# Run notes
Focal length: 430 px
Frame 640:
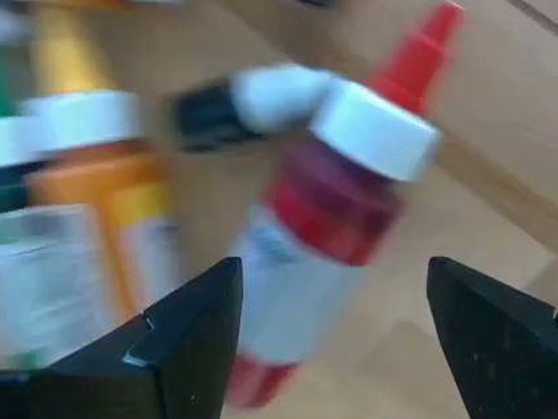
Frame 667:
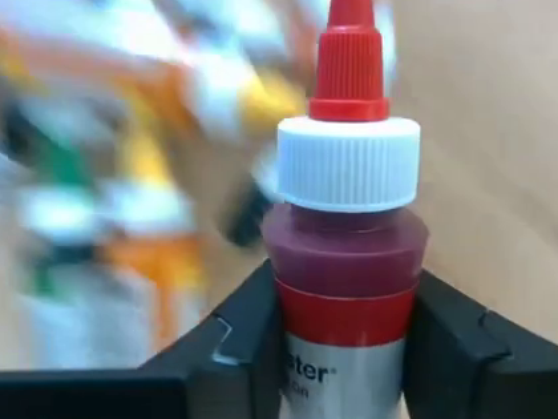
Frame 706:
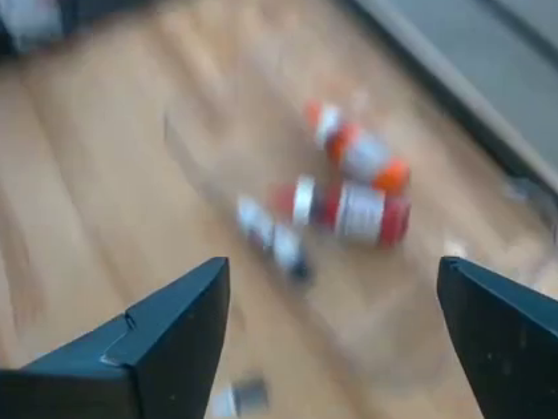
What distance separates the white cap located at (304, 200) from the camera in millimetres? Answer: about 394 mm
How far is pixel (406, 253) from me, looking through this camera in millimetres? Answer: about 373 mm
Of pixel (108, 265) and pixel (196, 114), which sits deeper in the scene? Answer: pixel (196, 114)
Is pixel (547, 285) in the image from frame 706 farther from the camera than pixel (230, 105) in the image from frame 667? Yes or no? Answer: yes
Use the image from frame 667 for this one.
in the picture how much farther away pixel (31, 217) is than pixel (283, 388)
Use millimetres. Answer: about 121 mm
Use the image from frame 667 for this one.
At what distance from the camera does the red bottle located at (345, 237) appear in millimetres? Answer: about 75 mm
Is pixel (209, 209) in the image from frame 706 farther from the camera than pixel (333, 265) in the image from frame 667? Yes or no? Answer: yes
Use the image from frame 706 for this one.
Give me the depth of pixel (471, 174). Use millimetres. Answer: about 401 mm
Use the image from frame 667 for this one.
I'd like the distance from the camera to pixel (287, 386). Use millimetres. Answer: about 84 mm
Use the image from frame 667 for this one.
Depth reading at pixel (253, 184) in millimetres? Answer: about 181 mm
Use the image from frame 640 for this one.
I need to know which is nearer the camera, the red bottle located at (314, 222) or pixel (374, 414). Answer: the red bottle located at (314, 222)
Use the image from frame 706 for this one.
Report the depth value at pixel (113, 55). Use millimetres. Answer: about 482 mm
